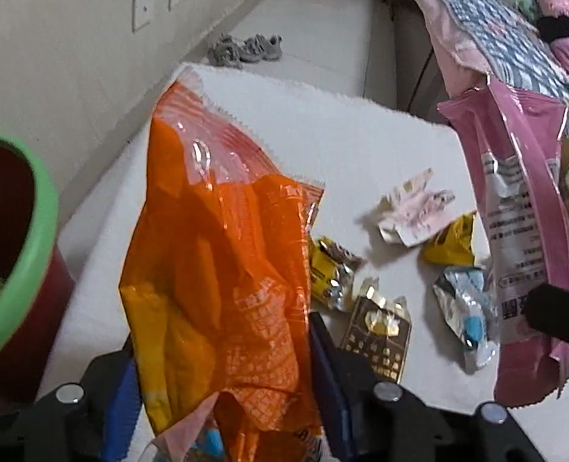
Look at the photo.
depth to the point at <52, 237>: 21.9 cm
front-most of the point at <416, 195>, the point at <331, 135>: the point at <416, 195>
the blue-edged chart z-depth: no blue-edged chart visible
